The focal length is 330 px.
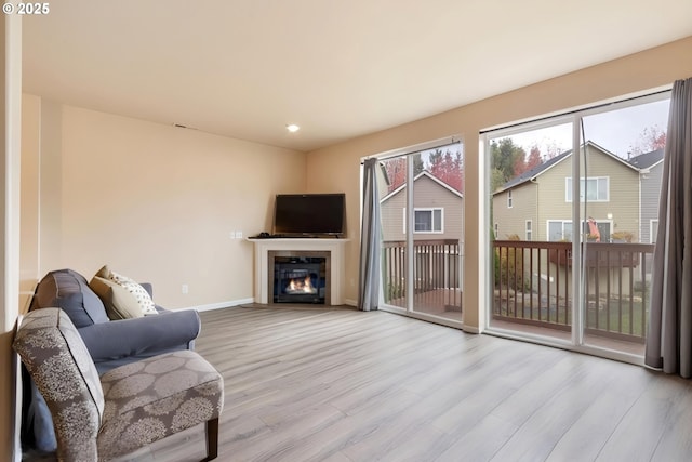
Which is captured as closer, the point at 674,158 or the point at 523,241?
the point at 674,158

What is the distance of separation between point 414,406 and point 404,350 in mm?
1068

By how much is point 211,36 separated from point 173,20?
258 millimetres

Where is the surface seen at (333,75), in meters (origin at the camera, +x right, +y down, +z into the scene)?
(-0.11, -1.43, 3.01)

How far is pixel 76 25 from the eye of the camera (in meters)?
2.26

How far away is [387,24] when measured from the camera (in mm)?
2260

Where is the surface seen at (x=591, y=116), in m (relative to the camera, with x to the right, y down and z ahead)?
(2.31, -1.08, 3.09)

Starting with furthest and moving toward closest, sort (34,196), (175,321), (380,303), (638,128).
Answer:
(380,303) > (34,196) > (638,128) > (175,321)

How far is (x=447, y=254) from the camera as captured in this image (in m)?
4.38

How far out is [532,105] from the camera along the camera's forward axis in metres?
3.28

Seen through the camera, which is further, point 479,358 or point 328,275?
point 328,275

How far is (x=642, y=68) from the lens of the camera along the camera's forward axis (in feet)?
8.77

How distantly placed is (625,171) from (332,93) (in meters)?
2.83

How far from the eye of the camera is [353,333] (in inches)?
149

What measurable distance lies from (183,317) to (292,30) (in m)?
2.16

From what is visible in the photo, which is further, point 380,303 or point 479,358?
point 380,303

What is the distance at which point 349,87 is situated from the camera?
3.26 metres

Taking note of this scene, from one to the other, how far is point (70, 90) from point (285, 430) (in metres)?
3.83

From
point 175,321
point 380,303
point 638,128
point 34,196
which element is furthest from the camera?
point 380,303

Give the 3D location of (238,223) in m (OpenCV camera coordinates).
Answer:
(-1.70, -0.12, 5.20)

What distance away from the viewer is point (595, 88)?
291 centimetres

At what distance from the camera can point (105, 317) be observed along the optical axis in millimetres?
2113

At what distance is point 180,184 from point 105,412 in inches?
146
